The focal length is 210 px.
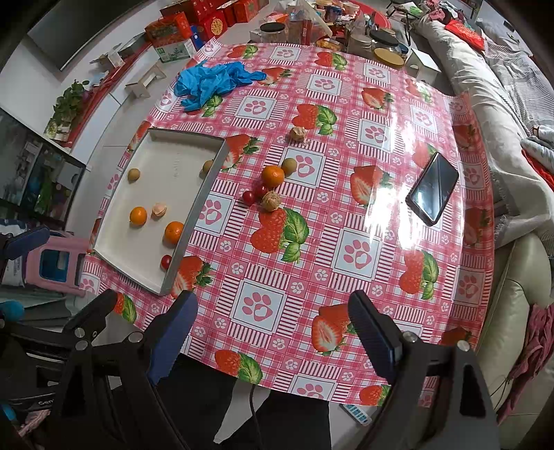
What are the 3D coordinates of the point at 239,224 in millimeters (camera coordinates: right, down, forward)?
(-54, -21, 352)

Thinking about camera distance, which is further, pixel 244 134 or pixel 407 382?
pixel 244 134

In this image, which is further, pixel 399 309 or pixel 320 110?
pixel 320 110

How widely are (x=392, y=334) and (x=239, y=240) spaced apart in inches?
11.58

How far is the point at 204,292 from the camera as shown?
337 mm

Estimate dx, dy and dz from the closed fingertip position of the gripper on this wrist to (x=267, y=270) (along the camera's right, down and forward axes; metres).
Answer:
(-0.009, 0.017, 0.204)

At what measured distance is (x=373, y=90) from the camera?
15.19 inches

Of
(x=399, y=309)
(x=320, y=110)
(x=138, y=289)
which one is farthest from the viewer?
(x=320, y=110)

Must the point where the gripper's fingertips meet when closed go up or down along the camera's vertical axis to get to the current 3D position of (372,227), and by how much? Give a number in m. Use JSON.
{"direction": "up", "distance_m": 0.052}

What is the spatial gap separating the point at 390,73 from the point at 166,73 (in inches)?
71.07

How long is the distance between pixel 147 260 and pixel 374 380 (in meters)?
0.468

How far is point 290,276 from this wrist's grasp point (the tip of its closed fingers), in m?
0.202

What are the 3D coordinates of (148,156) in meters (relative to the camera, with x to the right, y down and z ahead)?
(-0.280, -0.181, 0.398)

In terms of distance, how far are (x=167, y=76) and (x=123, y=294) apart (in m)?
1.821

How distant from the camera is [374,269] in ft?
1.037

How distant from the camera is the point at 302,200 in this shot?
350 mm

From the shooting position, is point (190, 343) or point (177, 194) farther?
point (177, 194)

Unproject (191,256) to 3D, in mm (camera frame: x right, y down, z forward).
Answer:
(-139, 34, 350)

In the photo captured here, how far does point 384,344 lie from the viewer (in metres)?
0.071

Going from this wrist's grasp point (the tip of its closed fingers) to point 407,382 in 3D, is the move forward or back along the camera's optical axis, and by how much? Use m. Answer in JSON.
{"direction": "back", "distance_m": 0.081}

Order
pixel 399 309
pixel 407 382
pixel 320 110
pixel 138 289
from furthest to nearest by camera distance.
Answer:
pixel 320 110
pixel 138 289
pixel 399 309
pixel 407 382

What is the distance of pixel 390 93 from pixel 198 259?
1.895ft

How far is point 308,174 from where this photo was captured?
35.8 cm

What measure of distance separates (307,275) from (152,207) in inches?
12.59

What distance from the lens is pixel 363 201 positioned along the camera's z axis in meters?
0.339

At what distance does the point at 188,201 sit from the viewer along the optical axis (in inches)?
14.40

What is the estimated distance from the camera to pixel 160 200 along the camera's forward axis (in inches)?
14.67
